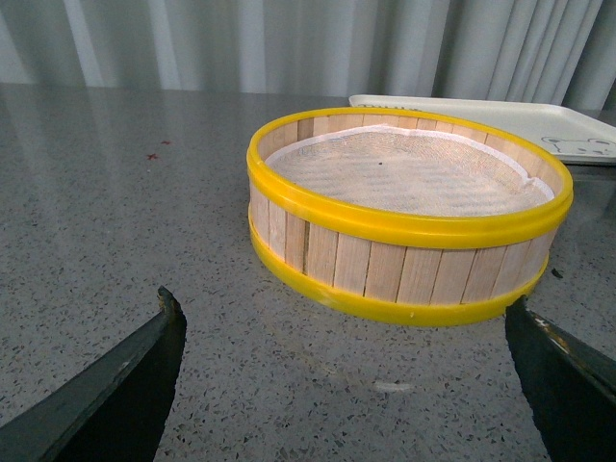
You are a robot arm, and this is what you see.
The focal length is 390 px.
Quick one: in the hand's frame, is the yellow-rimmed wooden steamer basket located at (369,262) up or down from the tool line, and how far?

Go 40 millimeters down.

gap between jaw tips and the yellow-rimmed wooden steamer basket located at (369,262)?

97 millimeters from the fingertips.

